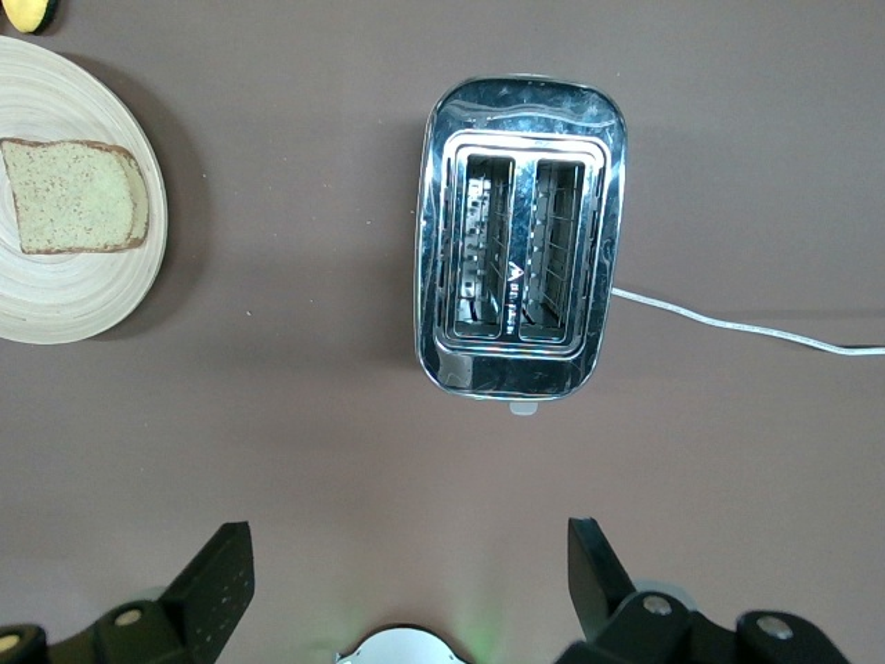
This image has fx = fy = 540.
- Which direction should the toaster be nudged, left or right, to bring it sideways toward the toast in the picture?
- left
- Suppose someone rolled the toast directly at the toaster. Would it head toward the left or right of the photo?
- right
